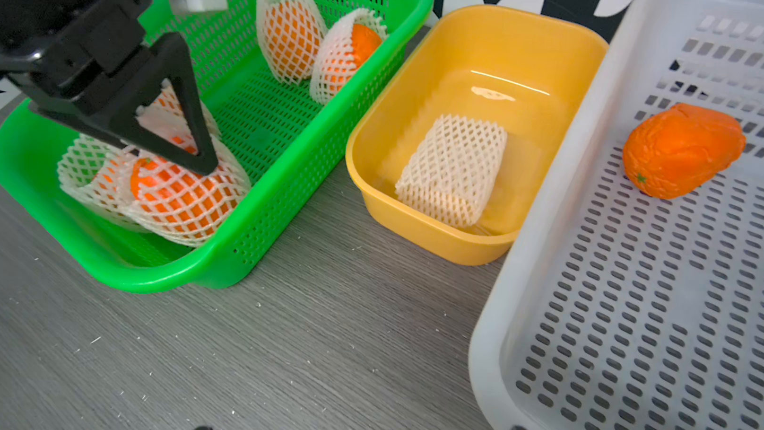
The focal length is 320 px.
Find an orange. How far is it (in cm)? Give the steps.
Pixel: (688, 142)
Opposite edges: (659, 113), (704, 182)
Size in the image = √((704 - 659)² + (182 - 113)²) = 82 px
True size ≈ 6.0 cm
Depth = focal length · true size / size in the image = 320 · 6.0 / 82 = 23.4 cm
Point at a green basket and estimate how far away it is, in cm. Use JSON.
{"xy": [291, 147], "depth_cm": 22.8}
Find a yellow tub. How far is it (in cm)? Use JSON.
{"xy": [502, 65], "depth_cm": 35.3}
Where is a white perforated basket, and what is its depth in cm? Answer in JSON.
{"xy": [650, 346], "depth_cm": 23.4}
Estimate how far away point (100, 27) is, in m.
0.15
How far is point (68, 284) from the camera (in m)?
0.33
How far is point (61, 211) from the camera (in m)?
0.24
